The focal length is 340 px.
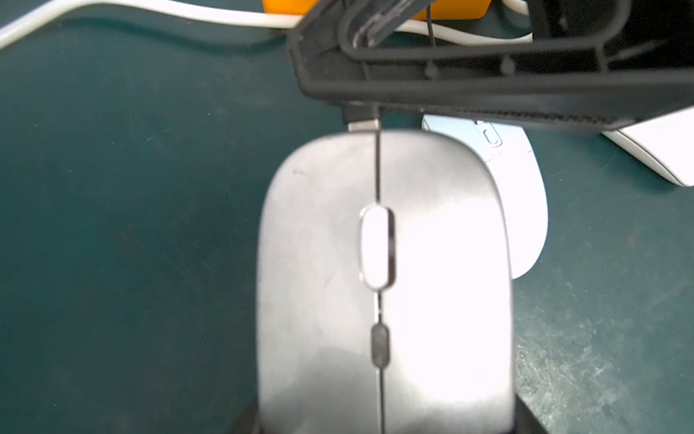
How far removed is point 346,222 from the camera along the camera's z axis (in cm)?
7.6

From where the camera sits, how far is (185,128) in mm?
214

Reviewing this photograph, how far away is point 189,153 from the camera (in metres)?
0.211

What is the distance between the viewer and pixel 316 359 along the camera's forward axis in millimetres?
75

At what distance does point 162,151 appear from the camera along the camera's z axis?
21.1 cm

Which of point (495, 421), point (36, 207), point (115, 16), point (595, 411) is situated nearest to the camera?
point (495, 421)

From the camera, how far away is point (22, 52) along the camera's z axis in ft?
0.727

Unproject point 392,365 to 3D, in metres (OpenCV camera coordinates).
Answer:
(0.010, 0.029, 0.072)

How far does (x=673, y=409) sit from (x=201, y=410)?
26.2 centimetres

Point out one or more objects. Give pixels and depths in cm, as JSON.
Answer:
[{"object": "silver-grey wireless mouse", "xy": [387, 289], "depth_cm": 7.3}]

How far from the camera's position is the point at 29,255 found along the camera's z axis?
196mm

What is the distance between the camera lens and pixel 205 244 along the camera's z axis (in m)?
0.199

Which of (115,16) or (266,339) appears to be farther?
(115,16)

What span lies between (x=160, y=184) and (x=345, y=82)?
0.159 m

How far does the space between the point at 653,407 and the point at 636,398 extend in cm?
1.2

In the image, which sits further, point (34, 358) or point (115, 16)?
point (115, 16)

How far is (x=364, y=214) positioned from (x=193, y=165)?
16.4 centimetres

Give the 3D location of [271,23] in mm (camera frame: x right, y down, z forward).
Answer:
(-46, -113, 219)
